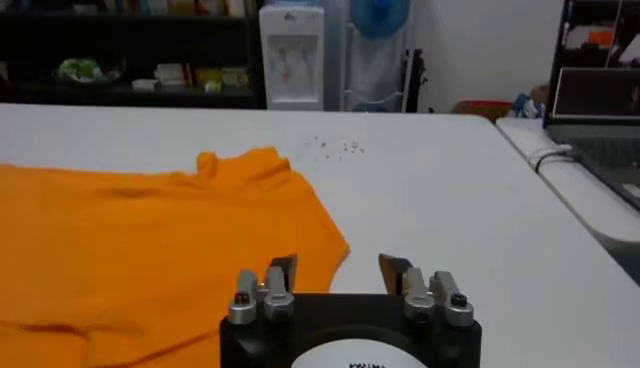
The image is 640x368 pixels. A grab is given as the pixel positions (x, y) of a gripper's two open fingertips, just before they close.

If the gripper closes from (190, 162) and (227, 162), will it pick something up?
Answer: Yes

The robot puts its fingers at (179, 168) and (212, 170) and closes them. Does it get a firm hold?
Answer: No

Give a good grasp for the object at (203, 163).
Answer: [[186, 167], [227, 166]]

